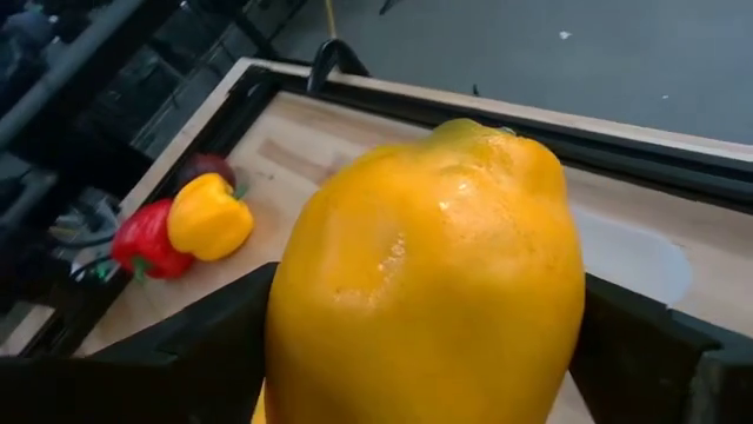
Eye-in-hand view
Prompt: fingers to the yellow pepper at pixel <211, 217> how far
Measure in mm. Number only.
Response: 315

